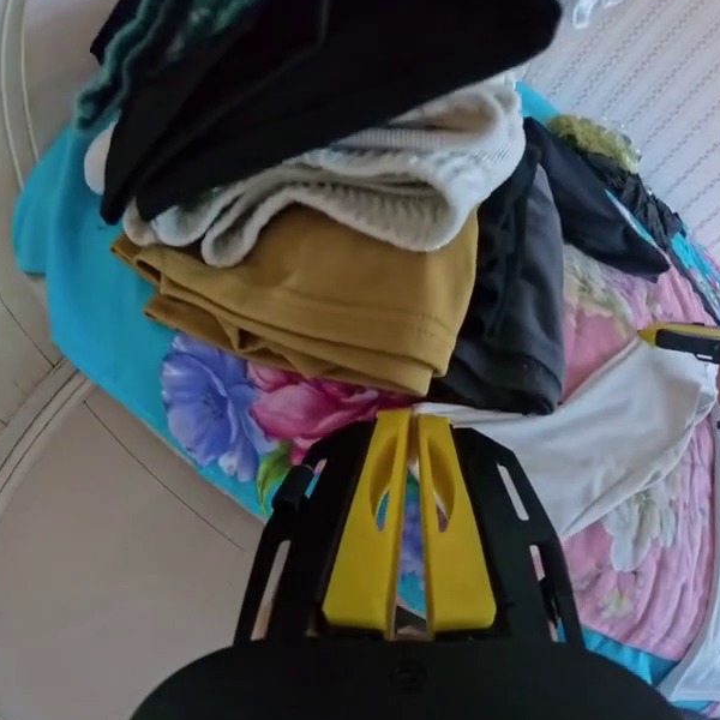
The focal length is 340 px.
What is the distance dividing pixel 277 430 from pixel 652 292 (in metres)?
0.86

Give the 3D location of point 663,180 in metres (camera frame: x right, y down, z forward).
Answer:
(1.841, -1.264, 1.456)

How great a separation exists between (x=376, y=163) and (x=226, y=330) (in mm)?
172

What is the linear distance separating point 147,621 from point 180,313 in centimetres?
96.1

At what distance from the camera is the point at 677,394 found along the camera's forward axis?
0.43 m

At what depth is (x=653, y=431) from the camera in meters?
0.36

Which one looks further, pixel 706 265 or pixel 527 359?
pixel 706 265

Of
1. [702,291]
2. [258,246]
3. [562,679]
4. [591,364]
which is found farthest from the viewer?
[702,291]

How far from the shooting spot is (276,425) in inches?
12.26

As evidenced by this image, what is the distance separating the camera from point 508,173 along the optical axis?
0.26 metres

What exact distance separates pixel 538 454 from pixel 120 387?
1.501 ft

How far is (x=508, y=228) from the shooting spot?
0.29 m

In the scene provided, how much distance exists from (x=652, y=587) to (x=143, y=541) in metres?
1.18

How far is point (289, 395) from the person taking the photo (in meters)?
0.31

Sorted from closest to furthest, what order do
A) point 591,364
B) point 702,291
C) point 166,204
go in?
1. point 166,204
2. point 591,364
3. point 702,291

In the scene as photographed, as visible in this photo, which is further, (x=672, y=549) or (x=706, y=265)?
(x=706, y=265)

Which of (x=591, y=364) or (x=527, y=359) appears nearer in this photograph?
(x=527, y=359)

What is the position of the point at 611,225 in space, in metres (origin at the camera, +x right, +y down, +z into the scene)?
(0.472, -0.285, 0.522)

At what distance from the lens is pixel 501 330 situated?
28.3 centimetres

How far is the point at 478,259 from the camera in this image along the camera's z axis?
9.93 inches

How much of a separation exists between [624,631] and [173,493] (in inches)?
44.05

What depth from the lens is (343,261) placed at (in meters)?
0.26

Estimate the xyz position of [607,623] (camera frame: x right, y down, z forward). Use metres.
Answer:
(0.285, 0.308, 0.248)
